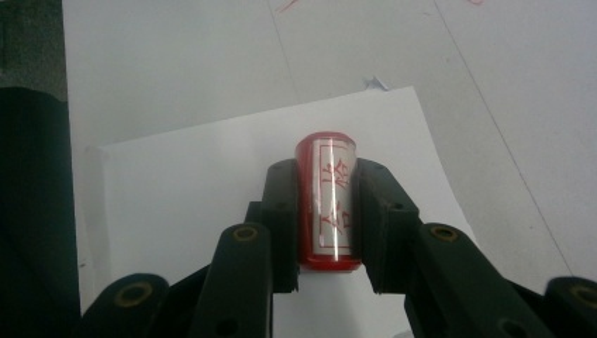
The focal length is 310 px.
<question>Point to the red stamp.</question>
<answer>x=327, y=211</answer>
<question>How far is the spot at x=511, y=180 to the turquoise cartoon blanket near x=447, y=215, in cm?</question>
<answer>Turquoise cartoon blanket not visible</answer>
